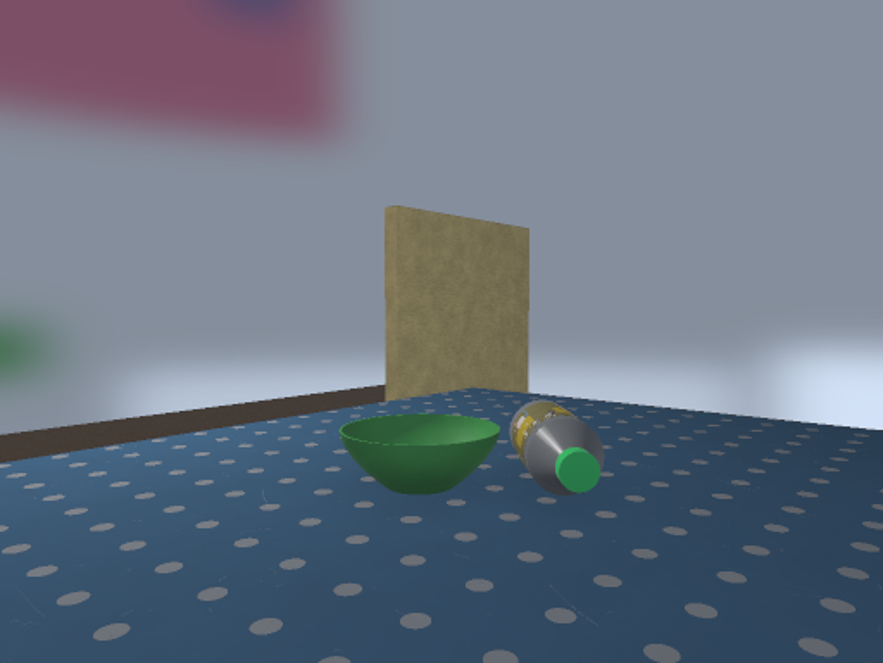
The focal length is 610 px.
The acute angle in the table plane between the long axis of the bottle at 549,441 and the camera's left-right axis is 88 degrees.
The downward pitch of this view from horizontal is 2 degrees.
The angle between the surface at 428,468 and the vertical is 36 degrees.
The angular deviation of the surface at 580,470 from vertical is 0 degrees.
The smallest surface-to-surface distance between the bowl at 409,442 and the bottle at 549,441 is 20 millimetres.
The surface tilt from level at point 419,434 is 56 degrees.
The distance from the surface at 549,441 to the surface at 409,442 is 151 millimetres.
